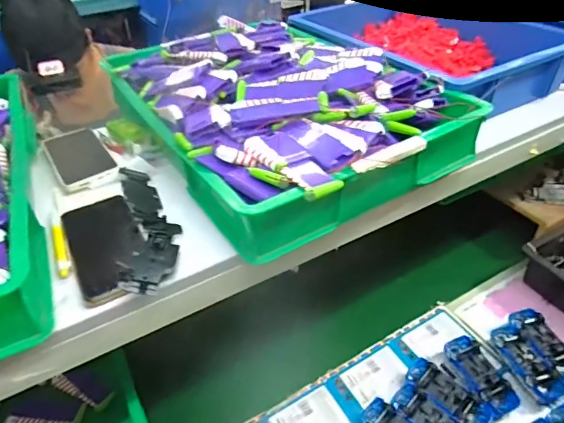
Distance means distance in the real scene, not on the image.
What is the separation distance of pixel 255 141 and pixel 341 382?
0.459m

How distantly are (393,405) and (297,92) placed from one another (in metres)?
0.482

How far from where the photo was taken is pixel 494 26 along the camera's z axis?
83.2cm

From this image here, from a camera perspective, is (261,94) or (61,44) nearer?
(261,94)

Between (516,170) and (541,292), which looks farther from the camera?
(516,170)

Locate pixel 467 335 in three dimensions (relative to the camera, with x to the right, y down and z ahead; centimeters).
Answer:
(33.3, 22.3, 75.4)

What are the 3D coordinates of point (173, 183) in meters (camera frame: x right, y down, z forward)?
(-0.152, -0.040, 0.590)

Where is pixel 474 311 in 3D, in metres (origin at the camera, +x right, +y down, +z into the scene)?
(0.366, 0.190, 0.795)

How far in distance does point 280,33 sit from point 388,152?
1.174ft

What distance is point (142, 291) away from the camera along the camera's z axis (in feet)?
1.308

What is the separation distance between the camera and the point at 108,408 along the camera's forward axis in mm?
682

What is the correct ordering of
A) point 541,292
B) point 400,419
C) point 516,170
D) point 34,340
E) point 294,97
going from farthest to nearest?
1. point 516,170
2. point 541,292
3. point 400,419
4. point 294,97
5. point 34,340

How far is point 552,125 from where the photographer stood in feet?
2.152

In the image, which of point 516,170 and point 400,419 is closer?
point 400,419

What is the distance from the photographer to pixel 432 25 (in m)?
0.873

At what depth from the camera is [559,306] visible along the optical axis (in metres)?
0.780

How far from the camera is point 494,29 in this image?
2.739ft

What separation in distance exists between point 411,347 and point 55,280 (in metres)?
0.593

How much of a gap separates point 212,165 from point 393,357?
49.6cm

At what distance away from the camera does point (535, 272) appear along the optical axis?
81.5cm

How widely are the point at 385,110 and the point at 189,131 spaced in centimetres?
24.1

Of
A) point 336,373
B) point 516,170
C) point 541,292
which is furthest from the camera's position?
point 516,170

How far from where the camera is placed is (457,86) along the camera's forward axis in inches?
22.71
